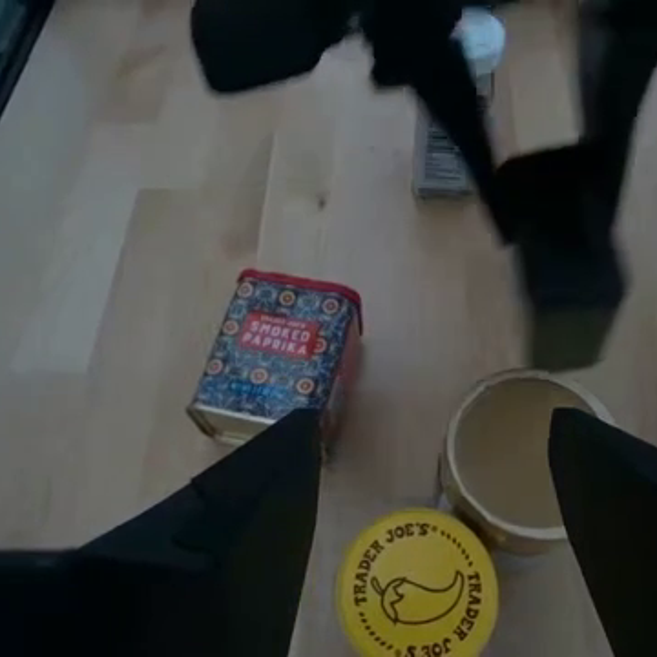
(1) Working rightmost-first in the camera view, which should be grasped before the other, the canister at pixel <522, 455> or the yellow lid at pixel <417, 584>?
Solution: the canister
(2) If a robot misplaced the yellow lid at pixel <417, 584> onto the canister at pixel <522, 455>'s location, which direction in the image fixes it, left or right?
Solution: left
(3) Viewed upside down, would the yellow lid at pixel <417, 584> look higher in the photo than the canister at pixel <522, 455>?
Solution: yes
